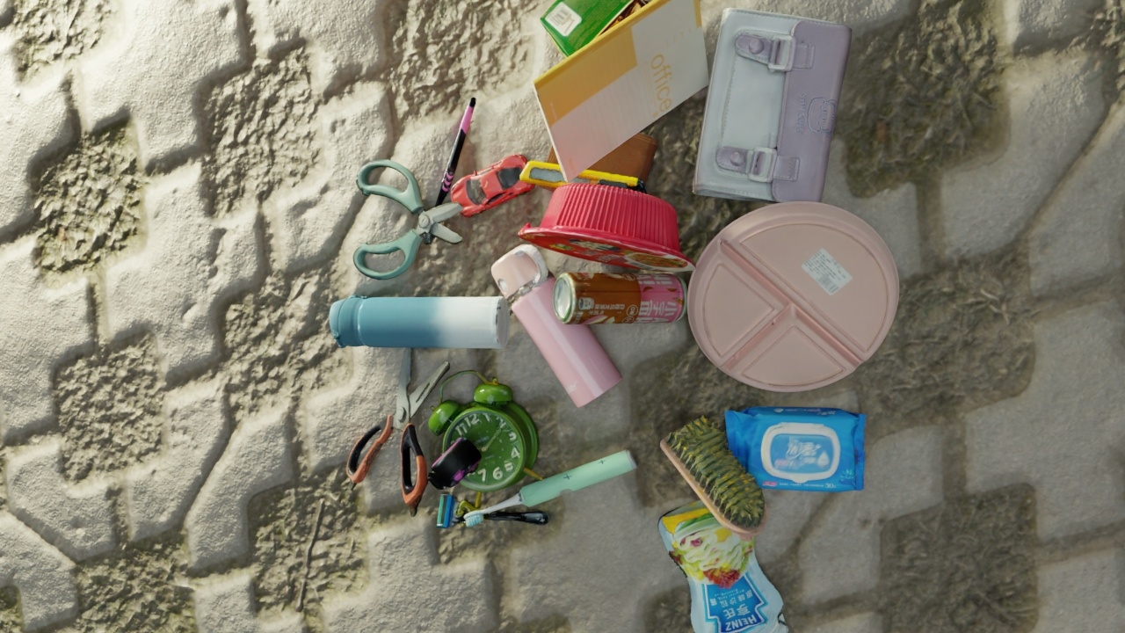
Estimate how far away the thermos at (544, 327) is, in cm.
94.7
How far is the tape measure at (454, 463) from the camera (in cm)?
93.4
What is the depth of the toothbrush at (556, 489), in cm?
98.4
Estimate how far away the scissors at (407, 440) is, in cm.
99.8
